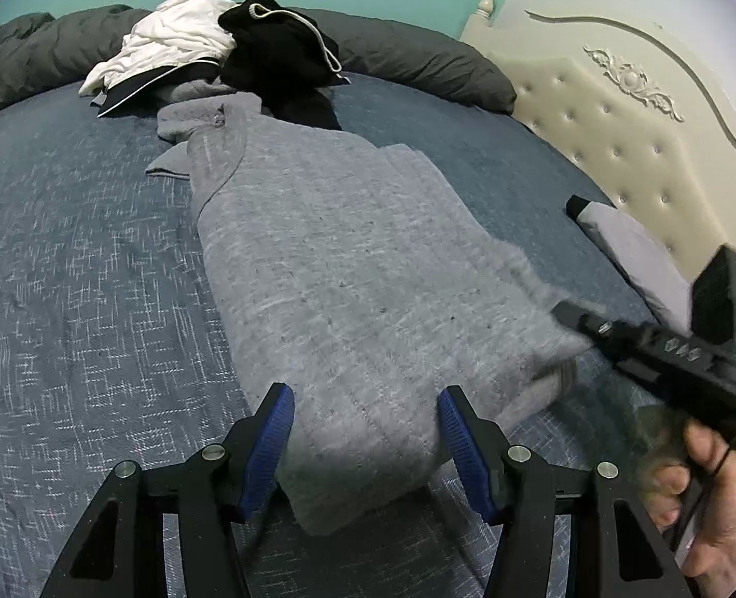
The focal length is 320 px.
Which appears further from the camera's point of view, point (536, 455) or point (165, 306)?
point (165, 306)

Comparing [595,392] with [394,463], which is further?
[595,392]

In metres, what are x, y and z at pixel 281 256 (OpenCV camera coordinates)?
(-0.049, -0.024, 0.172)

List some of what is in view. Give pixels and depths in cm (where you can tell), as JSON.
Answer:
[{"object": "tufted headboard", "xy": [623, 123]}, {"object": "bed", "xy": [63, 241]}, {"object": "dark rolled duvet", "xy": [416, 55], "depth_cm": 68.3}, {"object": "grey garment", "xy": [343, 262], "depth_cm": 18.5}]

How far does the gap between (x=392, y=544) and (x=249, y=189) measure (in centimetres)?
23.7

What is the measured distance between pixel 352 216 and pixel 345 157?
0.080 m

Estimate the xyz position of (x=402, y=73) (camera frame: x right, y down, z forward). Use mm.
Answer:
(98, -621, 712)

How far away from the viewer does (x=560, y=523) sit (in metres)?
0.149

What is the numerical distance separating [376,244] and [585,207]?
0.524 meters

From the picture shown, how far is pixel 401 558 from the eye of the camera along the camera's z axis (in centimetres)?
12.1

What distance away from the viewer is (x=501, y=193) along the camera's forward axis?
0.469 meters

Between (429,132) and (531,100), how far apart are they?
0.635 meters

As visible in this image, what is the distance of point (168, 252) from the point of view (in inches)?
7.43

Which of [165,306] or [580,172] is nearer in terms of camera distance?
[165,306]

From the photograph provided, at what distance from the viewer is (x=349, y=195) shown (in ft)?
0.757

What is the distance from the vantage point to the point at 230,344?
0.480 feet

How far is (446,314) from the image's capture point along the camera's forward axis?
0.560 ft

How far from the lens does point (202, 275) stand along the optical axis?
0.610ft
